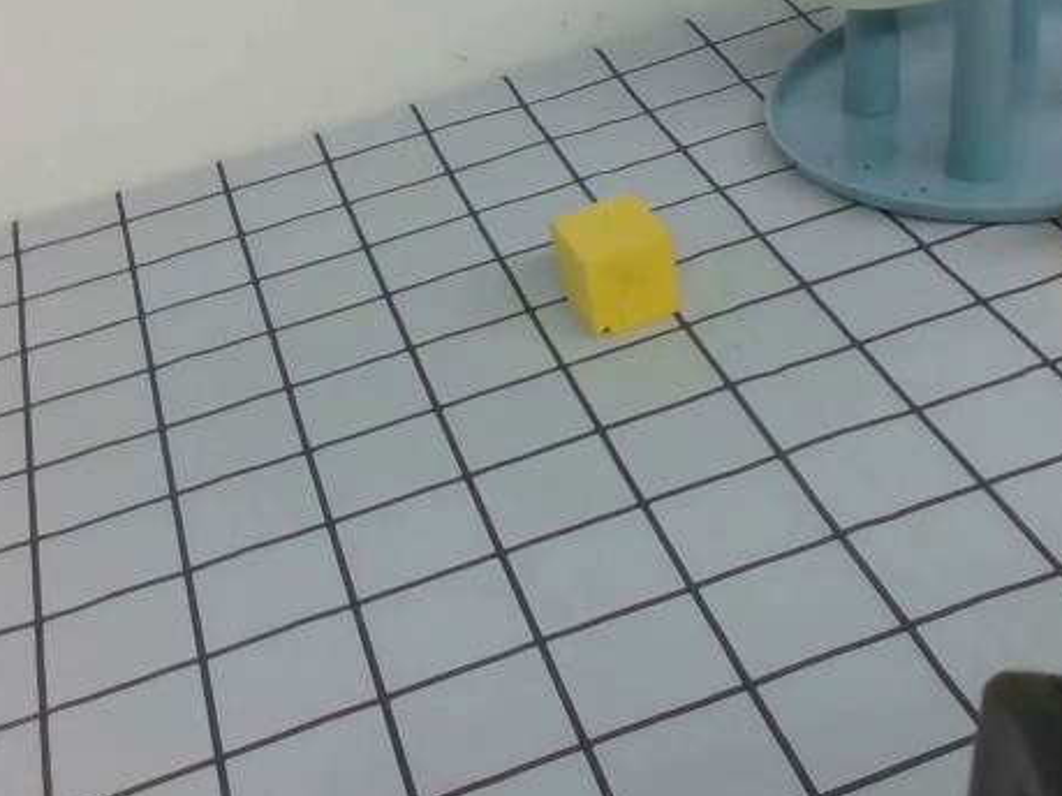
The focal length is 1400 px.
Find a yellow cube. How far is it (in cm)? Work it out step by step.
Location: (616, 251)
Opposite edges: (598, 204), (638, 325)
Size in pixels = sqrt((638 - 598)**2 + (325 - 204)**2) = 127 px
Physical size ~ 4.9 cm
Depth = focal length * physical size / size in pixels = 1400 * 4.9 / 127 = 54.0 cm
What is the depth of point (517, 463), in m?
0.487
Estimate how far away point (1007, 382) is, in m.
0.485
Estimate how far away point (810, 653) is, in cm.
40.4
